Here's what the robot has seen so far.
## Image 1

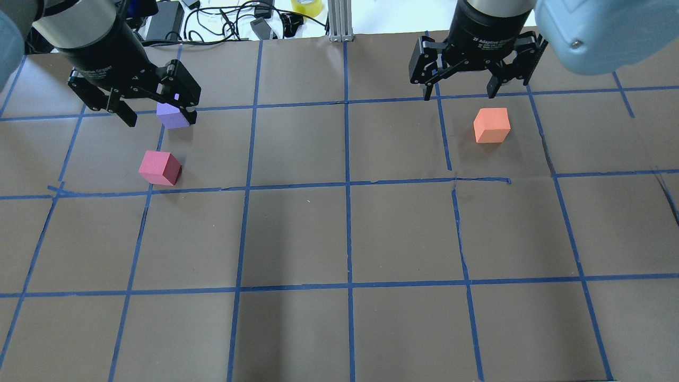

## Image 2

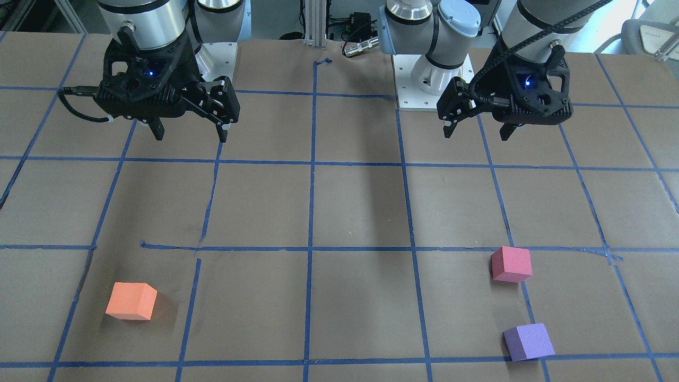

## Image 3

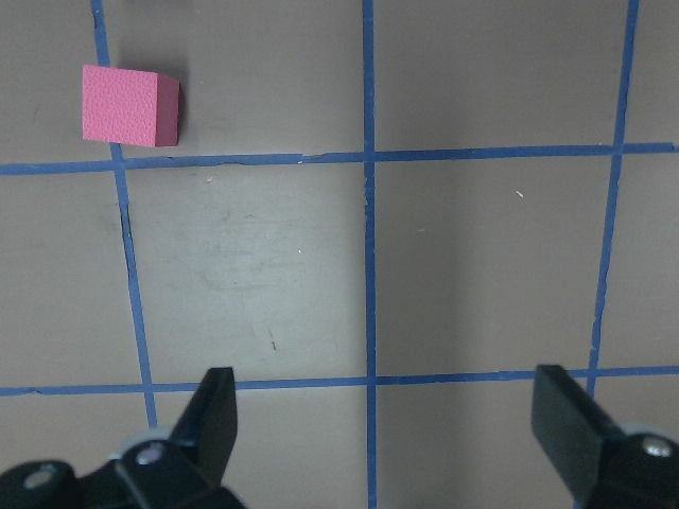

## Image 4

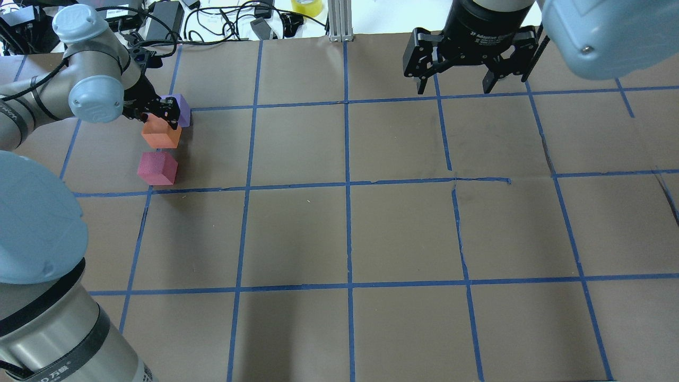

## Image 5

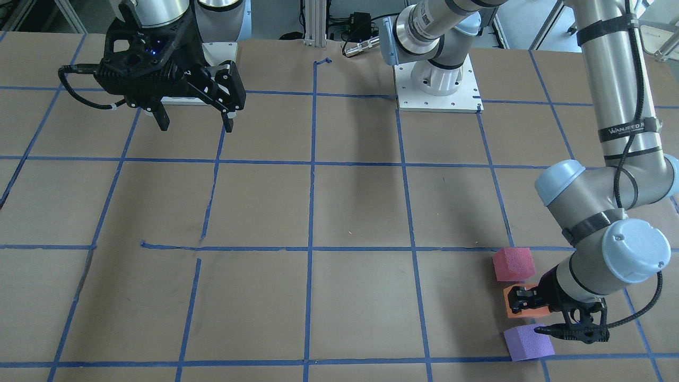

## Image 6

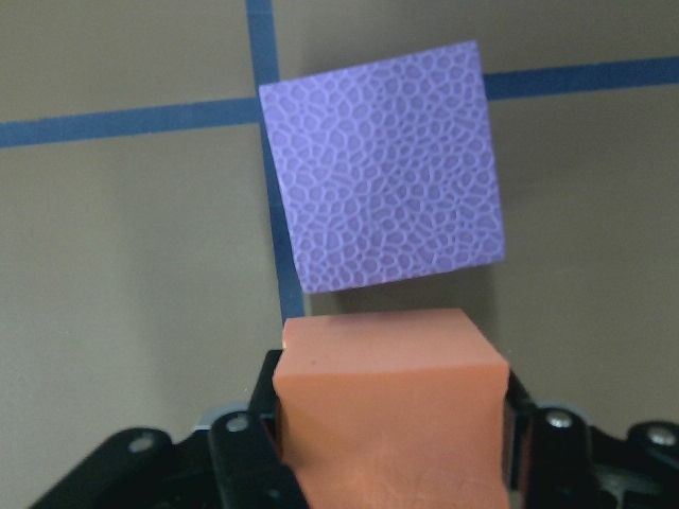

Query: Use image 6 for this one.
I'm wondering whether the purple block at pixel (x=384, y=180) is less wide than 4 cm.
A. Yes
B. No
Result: B
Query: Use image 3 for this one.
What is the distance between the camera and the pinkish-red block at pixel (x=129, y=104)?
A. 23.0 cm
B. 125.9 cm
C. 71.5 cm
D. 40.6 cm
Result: D
